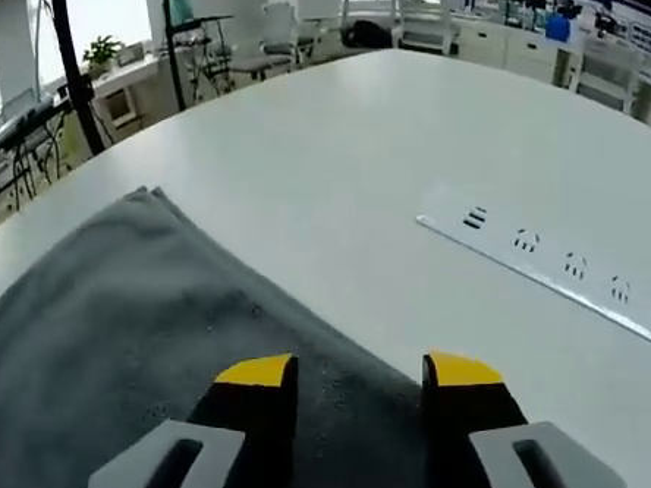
depth offset point (443,151) relative to the long white socket strip at pixel (569,277): 126 millimetres
measured depth of point (145,314): 172 millimetres
nearest to cam (point (135,15)|point (428,223)): Point (428,223)
point (547,25) camera range: 1826 millimetres
shallower of point (129,182) and point (355,356): Point (355,356)
point (547,25) → the long white socket strip at pixel (569,277) length: 3274 millimetres
